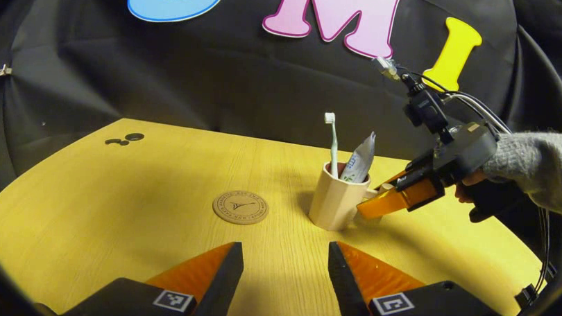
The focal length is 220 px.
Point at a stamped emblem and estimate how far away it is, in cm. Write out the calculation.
Position in the image: (240, 207)
Opposite edges: (212, 207), (268, 207)
Size in pixels = 268 - 212 = 56 px
Actual size ≈ 9.2 cm
Distance from the camera = focal length * actual size / size in pixels = 220 * 9.2 / 56 = 36.1 cm
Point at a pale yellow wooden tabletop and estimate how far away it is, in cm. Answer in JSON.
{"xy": [124, 213], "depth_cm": 25.5}
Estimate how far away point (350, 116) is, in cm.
62.4
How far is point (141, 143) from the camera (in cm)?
47.5
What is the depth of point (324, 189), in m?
0.319
